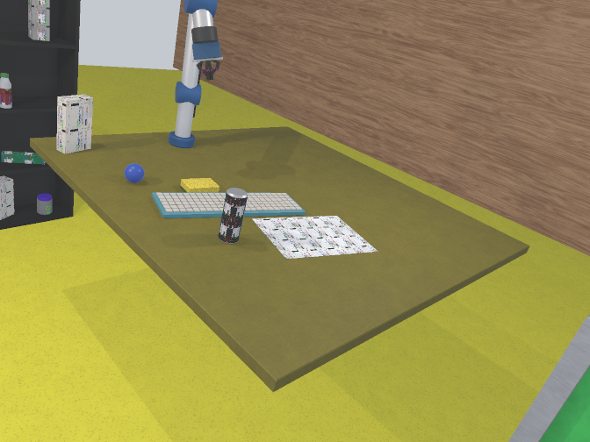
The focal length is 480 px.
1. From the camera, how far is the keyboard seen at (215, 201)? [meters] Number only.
1.36
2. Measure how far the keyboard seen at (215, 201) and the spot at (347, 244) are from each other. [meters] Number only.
0.39
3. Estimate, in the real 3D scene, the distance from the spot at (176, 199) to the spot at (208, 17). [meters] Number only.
0.52
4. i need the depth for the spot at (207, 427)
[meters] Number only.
1.54
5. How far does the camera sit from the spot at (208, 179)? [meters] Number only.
1.46
